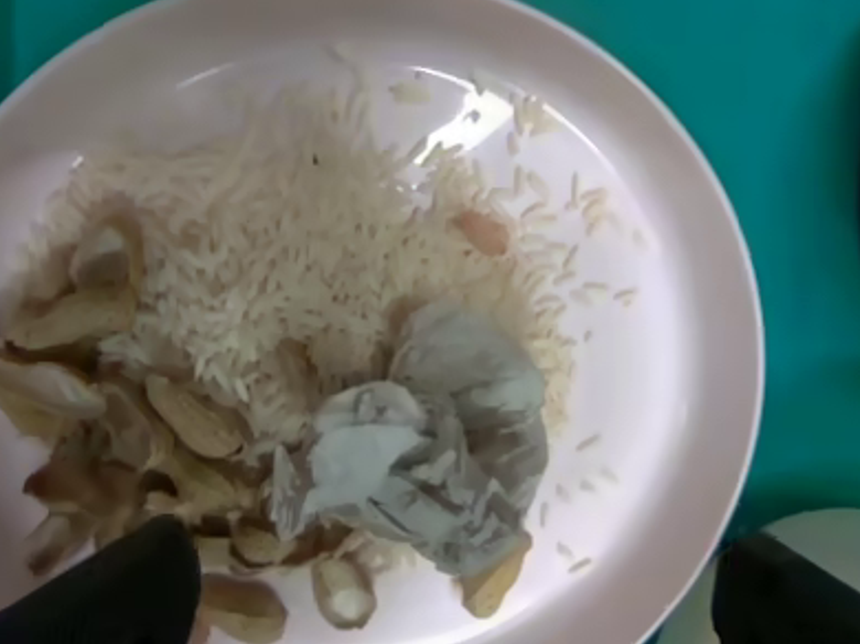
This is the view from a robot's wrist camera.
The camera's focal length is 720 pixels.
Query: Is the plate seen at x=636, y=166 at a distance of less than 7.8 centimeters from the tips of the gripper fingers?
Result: no
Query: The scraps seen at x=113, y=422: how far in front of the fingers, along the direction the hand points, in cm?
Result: 5.3 centimeters in the pointing direction.
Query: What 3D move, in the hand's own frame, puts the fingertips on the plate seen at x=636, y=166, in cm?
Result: It's 4.0 centimeters right, 2.9 centimeters up and 8.7 centimeters forward in the gripper's frame.
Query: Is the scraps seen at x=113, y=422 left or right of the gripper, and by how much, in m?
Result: My estimate is 0.072 meters left.
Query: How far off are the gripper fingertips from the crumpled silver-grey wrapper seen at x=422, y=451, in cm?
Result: The gap is 2.1 centimeters.
